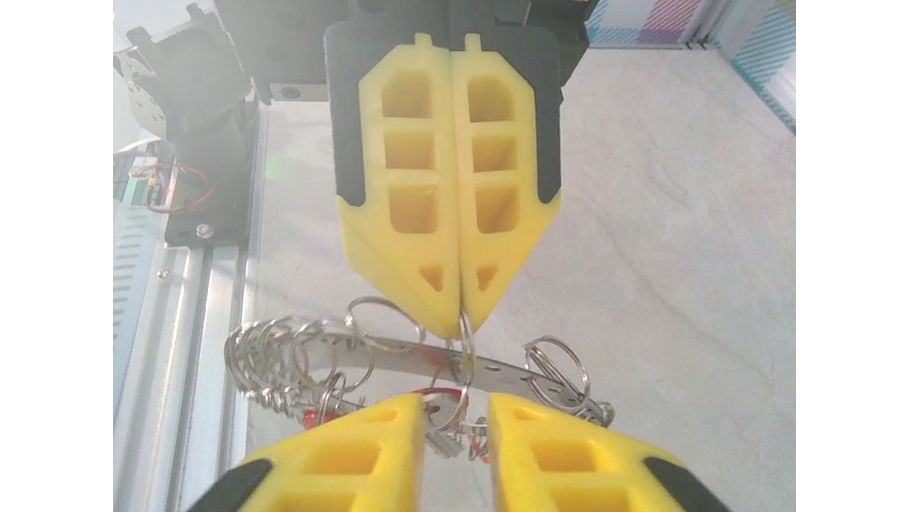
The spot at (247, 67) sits eleven centimetres from the camera.
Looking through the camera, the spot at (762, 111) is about sixty-one centimetres away.
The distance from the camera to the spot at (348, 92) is eight centimetres.
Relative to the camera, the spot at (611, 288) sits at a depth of forty-one centimetres.
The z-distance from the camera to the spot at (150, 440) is twenty-nine centimetres.
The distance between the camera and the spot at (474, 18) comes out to nine centimetres.
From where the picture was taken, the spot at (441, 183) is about nine centimetres away.
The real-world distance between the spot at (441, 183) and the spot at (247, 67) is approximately seven centimetres.
